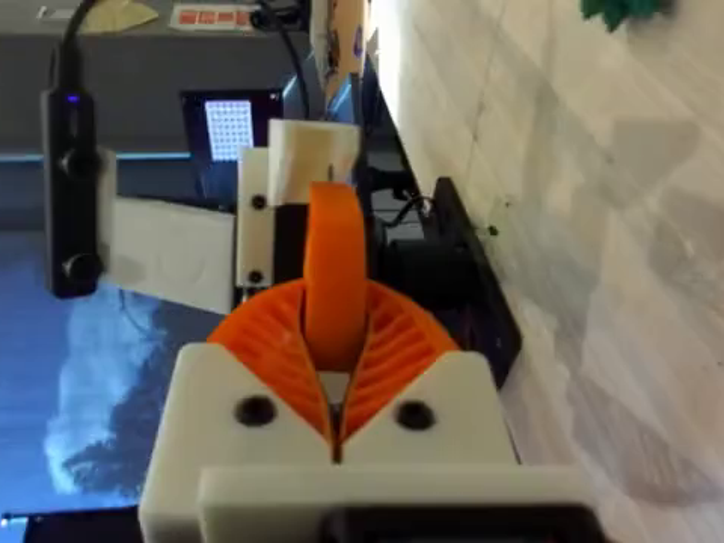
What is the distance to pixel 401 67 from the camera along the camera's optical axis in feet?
2.205

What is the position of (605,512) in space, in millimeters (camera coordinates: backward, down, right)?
(-309, 129, 130)

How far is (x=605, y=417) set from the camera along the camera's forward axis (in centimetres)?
30.6

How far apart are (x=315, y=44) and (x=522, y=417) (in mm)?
2306

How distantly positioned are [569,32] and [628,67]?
0.201 feet

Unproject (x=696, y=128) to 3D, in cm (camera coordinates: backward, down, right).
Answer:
(-23.6, -5.9, 13.7)

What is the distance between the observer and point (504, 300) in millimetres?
420

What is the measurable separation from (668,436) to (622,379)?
0.122 feet

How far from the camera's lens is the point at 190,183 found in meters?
2.992

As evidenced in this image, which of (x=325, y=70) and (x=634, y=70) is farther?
(x=325, y=70)

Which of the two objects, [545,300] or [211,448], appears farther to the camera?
[545,300]

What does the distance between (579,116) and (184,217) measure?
23.0 cm

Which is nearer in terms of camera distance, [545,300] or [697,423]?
[697,423]

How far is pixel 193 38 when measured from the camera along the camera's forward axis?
278.4 centimetres

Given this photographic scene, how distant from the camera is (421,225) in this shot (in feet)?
1.941

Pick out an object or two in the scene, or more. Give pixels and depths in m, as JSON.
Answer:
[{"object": "orange ridged plastic wedge", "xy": [273, 341], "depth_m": 0.166}]

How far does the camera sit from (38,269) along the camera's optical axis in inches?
97.39

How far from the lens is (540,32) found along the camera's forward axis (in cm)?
35.2
